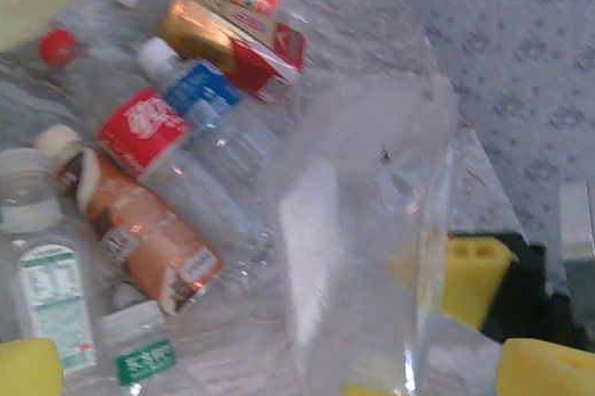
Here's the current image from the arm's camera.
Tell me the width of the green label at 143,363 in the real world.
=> Around 1.9 centimetres
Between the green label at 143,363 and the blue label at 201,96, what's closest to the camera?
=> The green label
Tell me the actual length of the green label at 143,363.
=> Around 3.7 centimetres
